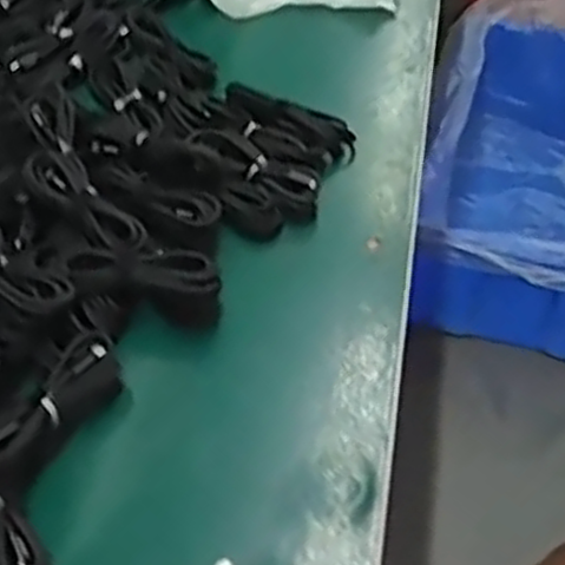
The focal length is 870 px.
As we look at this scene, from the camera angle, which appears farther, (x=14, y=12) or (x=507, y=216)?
(x=507, y=216)

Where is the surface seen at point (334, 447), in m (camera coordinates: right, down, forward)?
(0.032, 0.101, 0.529)

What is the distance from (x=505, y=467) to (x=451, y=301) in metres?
0.276

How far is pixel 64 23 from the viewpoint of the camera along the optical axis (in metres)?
0.775

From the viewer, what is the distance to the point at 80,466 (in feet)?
1.754

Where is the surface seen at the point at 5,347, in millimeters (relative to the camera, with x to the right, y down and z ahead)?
(-173, 41, 553)

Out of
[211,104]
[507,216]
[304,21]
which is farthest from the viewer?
[507,216]

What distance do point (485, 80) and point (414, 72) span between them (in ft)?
3.184

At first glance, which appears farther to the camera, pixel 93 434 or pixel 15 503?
pixel 93 434

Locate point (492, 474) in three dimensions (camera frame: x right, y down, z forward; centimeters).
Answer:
(32.5, 29.7, 132.3)

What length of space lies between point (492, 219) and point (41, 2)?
1036mm

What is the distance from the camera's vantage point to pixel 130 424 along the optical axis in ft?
1.866

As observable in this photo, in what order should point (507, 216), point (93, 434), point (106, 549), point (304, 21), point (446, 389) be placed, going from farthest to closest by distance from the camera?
1. point (507, 216)
2. point (446, 389)
3. point (304, 21)
4. point (93, 434)
5. point (106, 549)

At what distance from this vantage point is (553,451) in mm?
1367

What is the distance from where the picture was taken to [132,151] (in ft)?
2.142

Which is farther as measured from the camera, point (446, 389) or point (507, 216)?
point (507, 216)

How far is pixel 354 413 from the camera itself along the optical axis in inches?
21.30

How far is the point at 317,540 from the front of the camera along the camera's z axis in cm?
48.4

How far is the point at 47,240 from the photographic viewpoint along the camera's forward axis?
63.5 centimetres

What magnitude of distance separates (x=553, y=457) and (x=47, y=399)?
1.039m

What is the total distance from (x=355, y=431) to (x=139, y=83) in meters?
0.368

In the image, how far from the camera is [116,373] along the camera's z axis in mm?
567

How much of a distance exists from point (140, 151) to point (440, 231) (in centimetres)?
73.1
